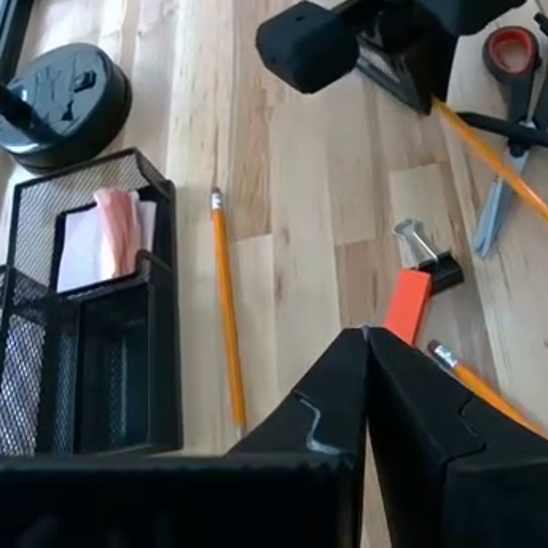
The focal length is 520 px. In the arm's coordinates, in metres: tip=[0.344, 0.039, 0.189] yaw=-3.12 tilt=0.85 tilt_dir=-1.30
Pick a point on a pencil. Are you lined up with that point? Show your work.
Pencil: pixel (477, 144)
Where the gripper would land if lowered vertically: (446, 460)
Gap right in the picture ≈ 0.042 m
Gap up in the picture ≈ 0.198 m
Picture right, in the arm's axes = (cos(yaw), sin(yaw)) = (cos(-3.12), sin(-3.12)) = (-1.000, -0.022)
Picture up, in the arm's axes = (-sin(yaw), cos(yaw)) = (0.022, -1.000)
Move = gap right · picture right + gap up · picture up = 0.042 · (-1.000, -0.022) + 0.198 · (0.022, -1.000) = (-0.038, -0.199) m
Target = tip + move = (0.344, 0.039) + (-0.038, -0.199) = (0.306, -0.160) m
Distance to move = √((-0.038)² + (-0.199)²) = 0.203 m
Lined up (within 0.02 m)? 0.203 ≥ 0.02, so no
